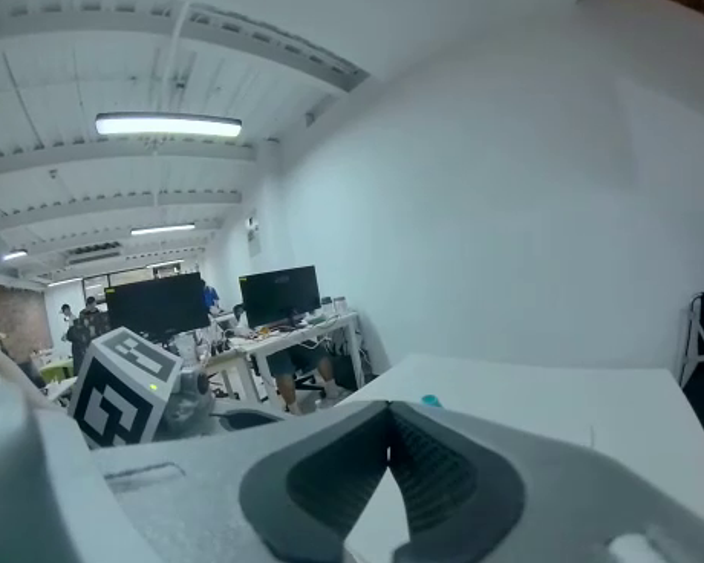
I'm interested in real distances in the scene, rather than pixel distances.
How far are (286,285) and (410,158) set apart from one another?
124.4cm

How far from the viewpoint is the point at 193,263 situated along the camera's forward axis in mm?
5045

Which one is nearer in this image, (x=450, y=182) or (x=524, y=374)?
(x=524, y=374)

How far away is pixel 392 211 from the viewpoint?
1563mm

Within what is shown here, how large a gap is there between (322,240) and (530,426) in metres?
2.090

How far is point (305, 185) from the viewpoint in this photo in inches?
89.07

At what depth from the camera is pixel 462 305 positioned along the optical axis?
1.302m

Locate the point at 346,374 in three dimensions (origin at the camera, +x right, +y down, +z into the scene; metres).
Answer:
(-0.061, 0.807, 1.946)

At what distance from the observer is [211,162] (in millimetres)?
2728

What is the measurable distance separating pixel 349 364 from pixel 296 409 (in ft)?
1.847

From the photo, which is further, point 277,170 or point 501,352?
point 277,170

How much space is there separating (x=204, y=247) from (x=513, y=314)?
21.069 feet

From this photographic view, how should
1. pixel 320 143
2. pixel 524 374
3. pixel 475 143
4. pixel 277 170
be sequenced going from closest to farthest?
pixel 524 374
pixel 475 143
pixel 320 143
pixel 277 170

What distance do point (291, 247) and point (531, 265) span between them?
2340 millimetres

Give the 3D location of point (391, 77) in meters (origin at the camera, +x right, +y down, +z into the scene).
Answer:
(0.224, -1.498, 1.353)

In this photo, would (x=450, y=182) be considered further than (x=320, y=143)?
No

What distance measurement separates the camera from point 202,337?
1.343m

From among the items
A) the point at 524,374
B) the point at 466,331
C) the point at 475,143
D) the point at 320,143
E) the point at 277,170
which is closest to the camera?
the point at 524,374

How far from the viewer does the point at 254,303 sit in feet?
5.126

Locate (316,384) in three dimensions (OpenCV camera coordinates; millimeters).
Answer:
(-363, 980, 2116)

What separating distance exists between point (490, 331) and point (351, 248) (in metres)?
1.245

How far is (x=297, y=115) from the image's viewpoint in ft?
7.220

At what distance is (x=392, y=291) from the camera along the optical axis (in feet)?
5.542
